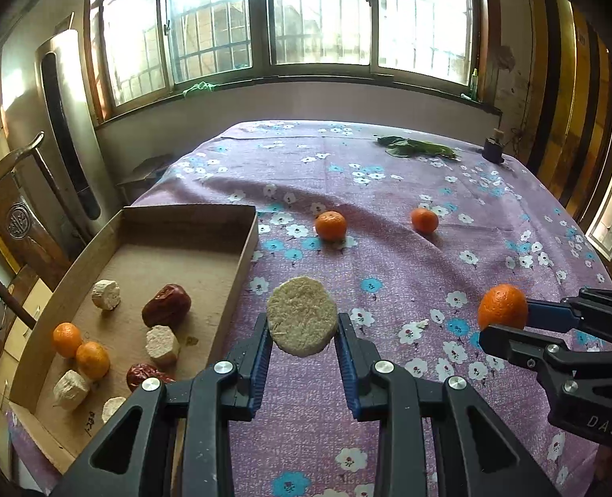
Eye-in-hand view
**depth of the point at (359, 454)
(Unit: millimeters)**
Approx. 115 mm.

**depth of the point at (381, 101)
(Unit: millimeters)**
Approx. 1062 mm.

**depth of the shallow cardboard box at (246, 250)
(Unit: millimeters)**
Approx. 219 mm.

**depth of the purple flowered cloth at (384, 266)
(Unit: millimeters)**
Approx. 238 mm.

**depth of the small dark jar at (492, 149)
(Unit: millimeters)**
Approx. 476 mm.

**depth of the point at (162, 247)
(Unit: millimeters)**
Approx. 262 mm.

